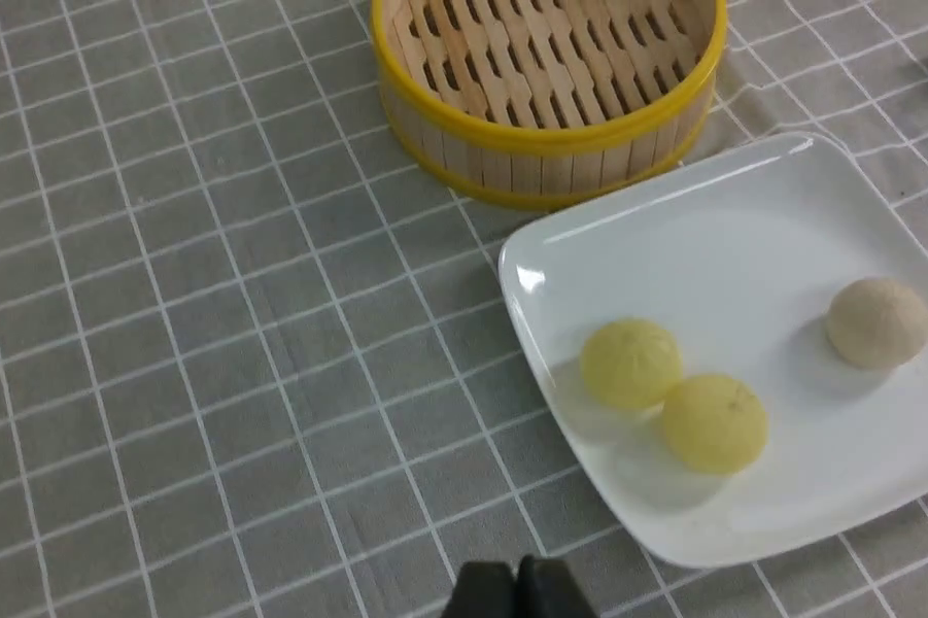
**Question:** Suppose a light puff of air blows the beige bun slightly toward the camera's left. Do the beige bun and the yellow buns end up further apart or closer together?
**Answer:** closer together

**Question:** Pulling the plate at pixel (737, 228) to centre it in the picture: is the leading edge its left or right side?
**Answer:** left

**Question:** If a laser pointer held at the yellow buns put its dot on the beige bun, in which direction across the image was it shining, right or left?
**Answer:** right

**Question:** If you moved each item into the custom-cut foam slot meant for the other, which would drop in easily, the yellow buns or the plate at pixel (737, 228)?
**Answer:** the yellow buns

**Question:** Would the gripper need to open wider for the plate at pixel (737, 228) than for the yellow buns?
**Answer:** yes

